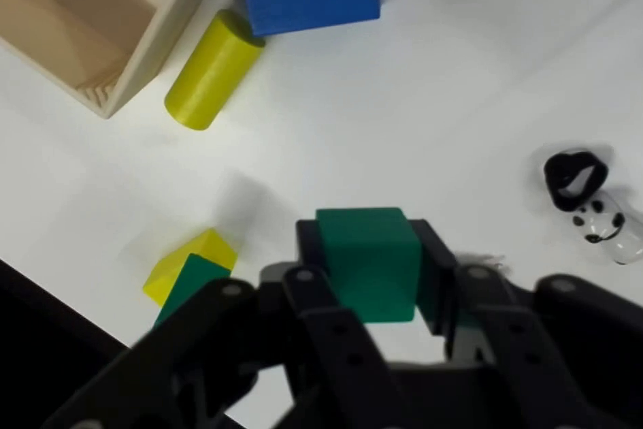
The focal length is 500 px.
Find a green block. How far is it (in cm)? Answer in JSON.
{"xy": [371, 244], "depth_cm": 14.3}
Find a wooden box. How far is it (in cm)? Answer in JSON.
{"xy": [88, 2], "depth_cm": 26.9}
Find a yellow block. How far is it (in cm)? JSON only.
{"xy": [205, 246], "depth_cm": 32.8}
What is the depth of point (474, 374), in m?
0.093
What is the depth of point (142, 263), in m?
0.374
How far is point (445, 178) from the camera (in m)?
0.292
